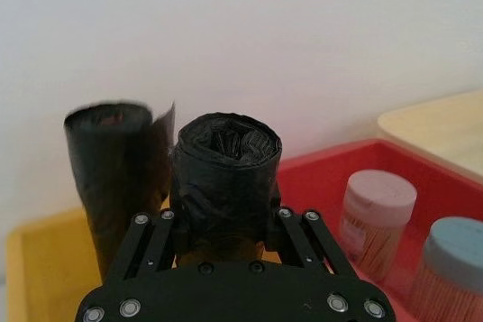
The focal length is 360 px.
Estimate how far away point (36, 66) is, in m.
0.25
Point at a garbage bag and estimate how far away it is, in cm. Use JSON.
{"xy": [117, 147], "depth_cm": 18.1}
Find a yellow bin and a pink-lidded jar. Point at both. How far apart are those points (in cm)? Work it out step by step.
Yellow bin: pixel (51, 262), depth ~ 29.5 cm
Pink-lidded jar: pixel (379, 197), depth ~ 27.4 cm
Gap across the image ~ 27.0 cm
Depth gap = 29.5 - 27.4 = 2.1 cm
Distance = sqrt(gap across the image**2 + depth gap**2) = sqrt(27.0**2 + 2.1**2) = 27.1 cm
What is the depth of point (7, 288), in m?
0.23
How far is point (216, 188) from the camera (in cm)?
14.6
